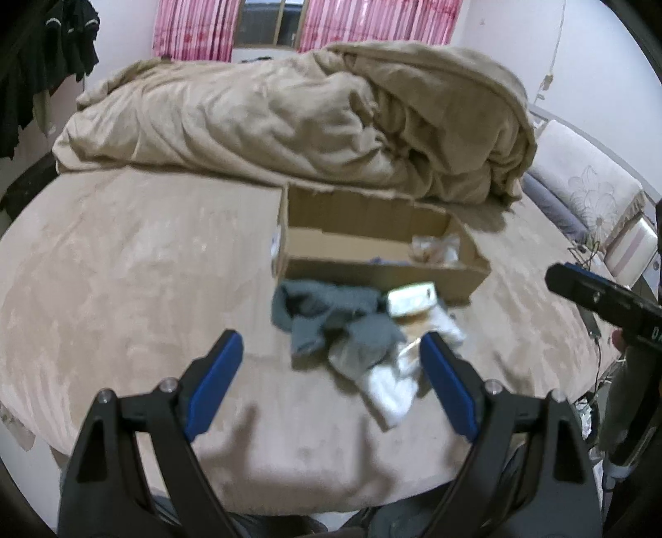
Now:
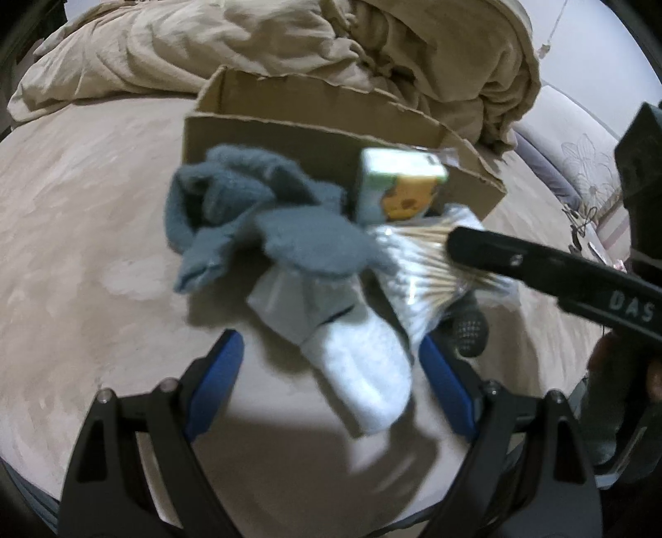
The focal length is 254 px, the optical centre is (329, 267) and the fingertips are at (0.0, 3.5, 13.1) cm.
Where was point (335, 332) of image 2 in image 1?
[374, 372]
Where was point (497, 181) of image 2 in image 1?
[484, 264]
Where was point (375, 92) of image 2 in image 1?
[397, 197]
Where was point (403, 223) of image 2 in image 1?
[408, 325]
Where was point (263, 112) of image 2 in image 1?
[316, 217]
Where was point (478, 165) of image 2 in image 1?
[473, 250]
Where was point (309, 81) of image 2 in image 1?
[348, 195]
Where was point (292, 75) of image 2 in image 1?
[337, 190]
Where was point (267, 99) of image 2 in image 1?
[319, 209]
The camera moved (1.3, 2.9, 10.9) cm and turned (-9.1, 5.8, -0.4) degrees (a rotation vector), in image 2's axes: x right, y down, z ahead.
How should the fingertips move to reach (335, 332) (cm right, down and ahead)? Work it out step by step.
Same point in image 1: (374, 372)
Lens distortion: too large to triangulate
Estimated depth: about 10.1 cm
Right of the camera = (x - centre x) * depth / focal length = (335 - 329) * 10.1 / 254 = 0.2 cm
Down from the camera = (y - centre y) * depth / focal length = (332 - 267) * 10.1 / 254 = 2.6 cm
Offset = (right, down, depth) - fingertips = (0.2, 2.6, 10.1) - (0.0, 3.5, 13.1) = (0.2, -0.9, -3.0) cm
Between the fingers? maybe
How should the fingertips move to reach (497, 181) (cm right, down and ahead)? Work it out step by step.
Same point in image 1: (484, 264)
Lens distortion: too large to triangulate
Estimated depth: about 19.3 cm
Right of the camera: about 16.0 cm
Down from the camera: about -8.2 cm
Offset = (right, down, depth) - fingertips = (16.0, -8.2, 19.3) - (0.0, 3.5, 13.1) = (16.0, -11.7, 6.2) cm
Between the fingers? no
